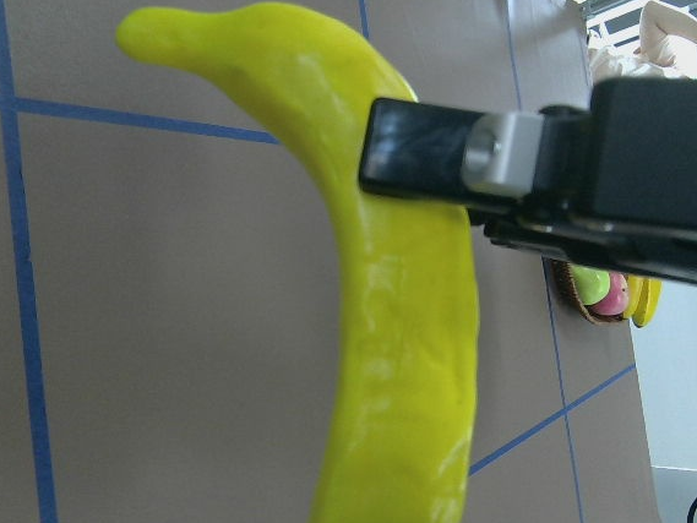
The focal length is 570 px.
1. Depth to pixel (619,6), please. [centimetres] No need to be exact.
121
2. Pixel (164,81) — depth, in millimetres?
460
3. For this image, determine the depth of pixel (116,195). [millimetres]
417
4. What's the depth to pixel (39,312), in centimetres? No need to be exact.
37
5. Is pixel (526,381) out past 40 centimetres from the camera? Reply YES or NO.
YES
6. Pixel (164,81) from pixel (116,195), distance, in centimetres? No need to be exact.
11
